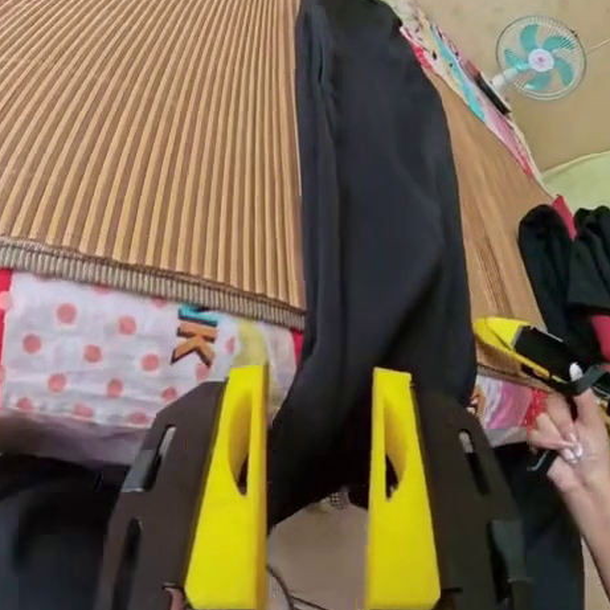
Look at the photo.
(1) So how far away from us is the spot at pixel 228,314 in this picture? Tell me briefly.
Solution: The spot at pixel 228,314 sits 21.5 centimeters from the camera.
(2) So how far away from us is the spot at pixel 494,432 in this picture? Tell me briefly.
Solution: The spot at pixel 494,432 sits 42.5 centimeters from the camera.
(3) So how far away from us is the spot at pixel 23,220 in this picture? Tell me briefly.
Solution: The spot at pixel 23,220 sits 15.8 centimeters from the camera.
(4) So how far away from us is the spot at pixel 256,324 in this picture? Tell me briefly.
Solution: The spot at pixel 256,324 sits 22.5 centimeters from the camera.
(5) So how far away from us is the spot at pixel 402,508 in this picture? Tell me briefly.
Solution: The spot at pixel 402,508 sits 7.0 centimeters from the camera.
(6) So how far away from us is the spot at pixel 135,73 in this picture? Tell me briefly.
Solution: The spot at pixel 135,73 sits 24.7 centimeters from the camera.
